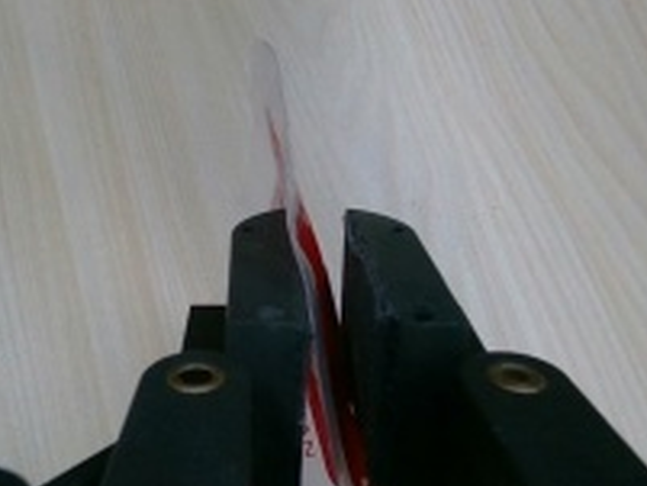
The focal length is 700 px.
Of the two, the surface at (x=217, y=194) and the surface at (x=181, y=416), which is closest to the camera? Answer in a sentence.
The surface at (x=181, y=416) is closer to the camera.
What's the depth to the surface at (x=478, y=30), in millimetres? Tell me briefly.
Somewhere near 342 mm.
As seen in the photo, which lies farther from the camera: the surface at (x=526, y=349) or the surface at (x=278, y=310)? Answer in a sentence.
The surface at (x=526, y=349) is deeper.
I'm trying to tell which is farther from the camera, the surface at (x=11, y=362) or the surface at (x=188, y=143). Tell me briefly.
The surface at (x=188, y=143).
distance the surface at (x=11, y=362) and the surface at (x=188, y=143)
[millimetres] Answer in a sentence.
The distance is about 113 mm.
